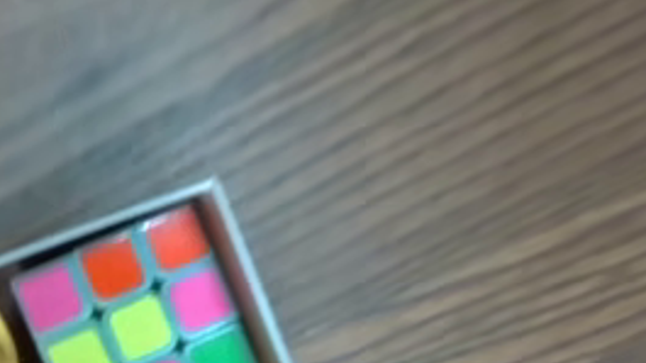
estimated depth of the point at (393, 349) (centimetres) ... 30
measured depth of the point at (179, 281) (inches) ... 9
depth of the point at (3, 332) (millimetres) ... 216
